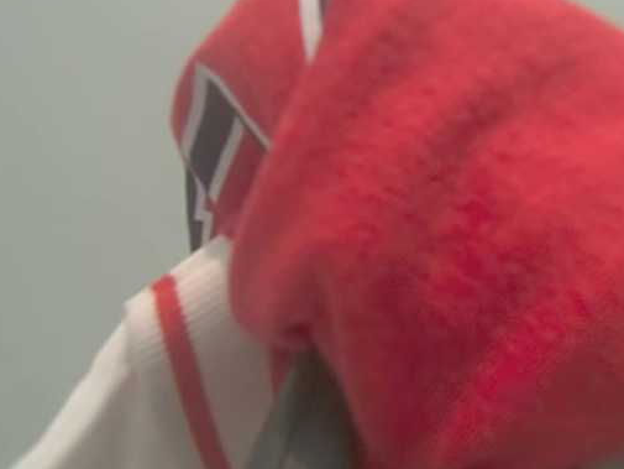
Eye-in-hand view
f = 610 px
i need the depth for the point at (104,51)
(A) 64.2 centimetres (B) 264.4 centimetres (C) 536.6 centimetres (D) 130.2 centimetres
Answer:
A
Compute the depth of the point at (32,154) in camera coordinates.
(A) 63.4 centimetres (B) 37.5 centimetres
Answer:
A
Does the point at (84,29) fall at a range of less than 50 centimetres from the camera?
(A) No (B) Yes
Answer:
A
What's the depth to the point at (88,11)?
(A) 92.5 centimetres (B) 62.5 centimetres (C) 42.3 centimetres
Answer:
B
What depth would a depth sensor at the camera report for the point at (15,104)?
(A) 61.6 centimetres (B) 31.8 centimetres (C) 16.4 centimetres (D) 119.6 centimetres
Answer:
A
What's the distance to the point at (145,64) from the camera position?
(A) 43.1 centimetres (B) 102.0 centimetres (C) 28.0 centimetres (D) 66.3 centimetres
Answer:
D
